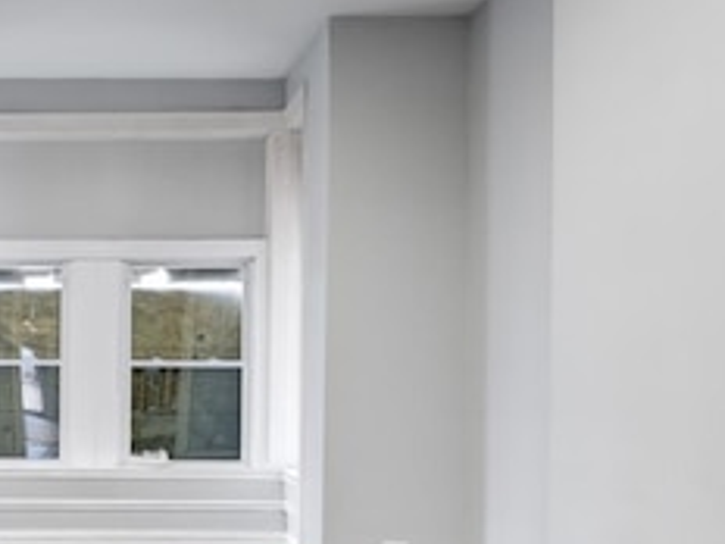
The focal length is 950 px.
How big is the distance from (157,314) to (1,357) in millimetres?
987

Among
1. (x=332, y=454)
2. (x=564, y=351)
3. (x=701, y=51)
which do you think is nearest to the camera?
(x=701, y=51)

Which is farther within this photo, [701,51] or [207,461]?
[207,461]

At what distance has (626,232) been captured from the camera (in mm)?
3059

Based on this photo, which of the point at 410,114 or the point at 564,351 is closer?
the point at 564,351

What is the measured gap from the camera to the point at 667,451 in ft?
9.25

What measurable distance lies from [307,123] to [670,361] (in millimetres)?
2638

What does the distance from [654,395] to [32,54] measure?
11.3 feet

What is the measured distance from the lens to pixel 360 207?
4607 millimetres

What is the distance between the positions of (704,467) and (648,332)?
1.43 feet

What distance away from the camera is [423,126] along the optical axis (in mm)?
4703

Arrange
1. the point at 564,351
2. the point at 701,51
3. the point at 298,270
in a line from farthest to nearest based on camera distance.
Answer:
the point at 298,270 > the point at 564,351 > the point at 701,51

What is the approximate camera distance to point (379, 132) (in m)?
4.65

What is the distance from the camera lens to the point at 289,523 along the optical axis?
533 cm

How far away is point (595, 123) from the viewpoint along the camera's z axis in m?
3.25

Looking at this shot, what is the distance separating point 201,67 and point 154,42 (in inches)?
19.2

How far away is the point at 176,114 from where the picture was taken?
5.30m

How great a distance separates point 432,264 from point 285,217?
46.1 inches

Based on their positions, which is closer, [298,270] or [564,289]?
[564,289]

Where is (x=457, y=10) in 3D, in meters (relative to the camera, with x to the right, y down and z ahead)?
(0.40, -1.19, 4.66)

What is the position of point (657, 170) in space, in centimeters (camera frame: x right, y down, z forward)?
(79, -27, 292)

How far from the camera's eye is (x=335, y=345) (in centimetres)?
451

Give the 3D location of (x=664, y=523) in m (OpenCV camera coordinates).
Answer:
(0.81, 0.70, 2.81)
